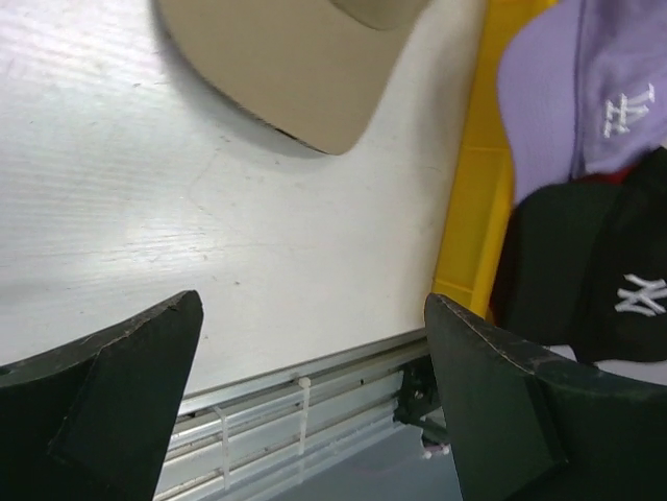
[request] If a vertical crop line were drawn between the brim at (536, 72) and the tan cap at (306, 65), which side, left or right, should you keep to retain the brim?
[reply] right
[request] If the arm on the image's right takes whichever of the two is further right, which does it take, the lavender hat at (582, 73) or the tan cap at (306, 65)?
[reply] the lavender hat
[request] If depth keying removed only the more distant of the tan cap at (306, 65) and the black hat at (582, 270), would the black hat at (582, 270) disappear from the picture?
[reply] yes
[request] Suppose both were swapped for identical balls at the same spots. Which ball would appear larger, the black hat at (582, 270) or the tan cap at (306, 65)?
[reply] the tan cap
